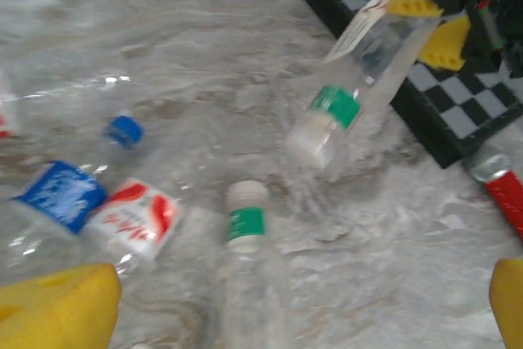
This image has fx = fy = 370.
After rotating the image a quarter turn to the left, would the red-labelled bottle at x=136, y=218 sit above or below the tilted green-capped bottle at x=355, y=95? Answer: Below
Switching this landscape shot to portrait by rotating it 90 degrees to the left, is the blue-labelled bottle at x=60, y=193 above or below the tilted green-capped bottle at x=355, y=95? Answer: Below
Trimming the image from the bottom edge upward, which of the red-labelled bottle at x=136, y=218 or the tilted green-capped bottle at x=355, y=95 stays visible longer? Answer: The tilted green-capped bottle
